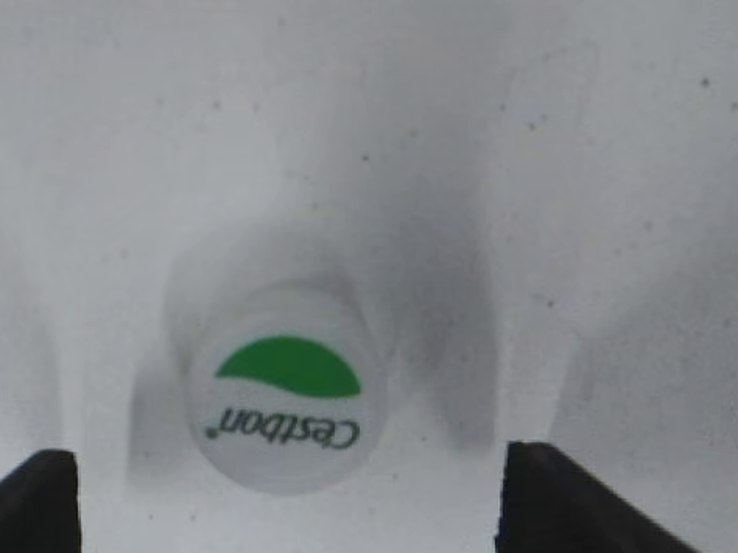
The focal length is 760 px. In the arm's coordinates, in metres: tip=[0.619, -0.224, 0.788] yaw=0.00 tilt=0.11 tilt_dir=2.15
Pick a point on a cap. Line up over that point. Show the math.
Cap: pixel (284, 410)
Spot straight below the gripper: (295, 484)
Offset right in the picture ≈ -0.002 m
Offset up in the picture ≈ 0.018 m
Picture right, in the arm's axes = (cos(yaw), sin(yaw)) = (cos(0.00), sin(0.00)) = (1.000, 0.000)
Picture up, in the arm's axes = (-sin(yaw), cos(yaw)) = (0.000, 1.000)
Move = offset right × picture right + offset up × picture up = -0.002 × (1.000, 0.000) + 0.018 × (0.000, 1.000) = (-0.002, 0.018) m
New position = tip + move = (0.619, -0.224) + (-0.002, 0.018) = (0.617, -0.206) m
Distance to move = √((-0.002)² + 0.018²) = 0.018 m
Lined up before moving (within 0.02 m)? 0.018 < 0.02, so yes
